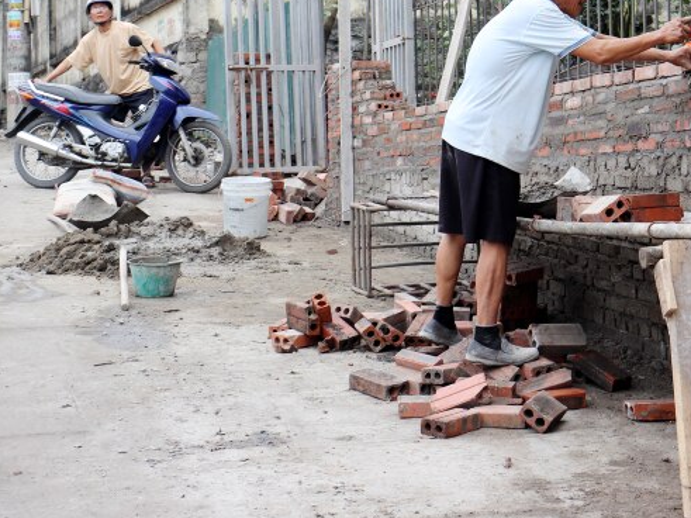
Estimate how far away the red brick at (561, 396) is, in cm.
519.1
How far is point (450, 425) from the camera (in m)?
4.812
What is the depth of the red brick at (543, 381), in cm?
526.6
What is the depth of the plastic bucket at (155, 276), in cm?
739.5
